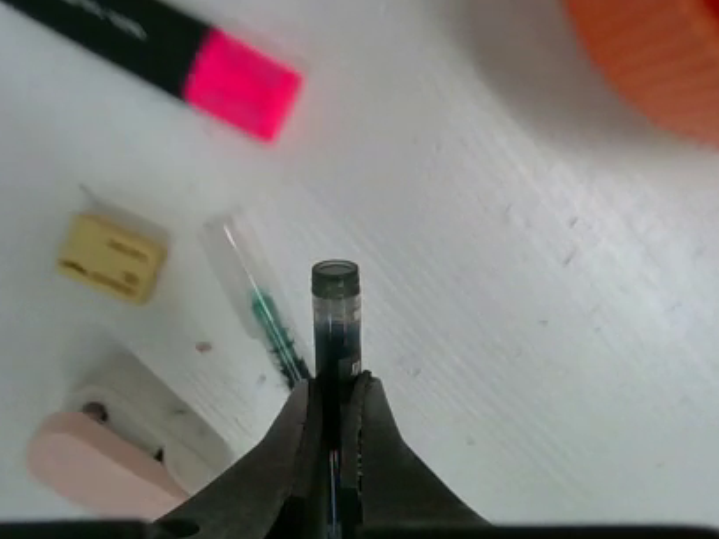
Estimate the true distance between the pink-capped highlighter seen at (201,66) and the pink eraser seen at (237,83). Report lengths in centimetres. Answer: 1.3 cm
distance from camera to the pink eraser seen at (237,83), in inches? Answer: 8.9 in
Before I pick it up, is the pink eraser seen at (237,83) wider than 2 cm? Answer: yes
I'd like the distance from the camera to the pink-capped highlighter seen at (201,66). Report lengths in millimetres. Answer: 225 mm
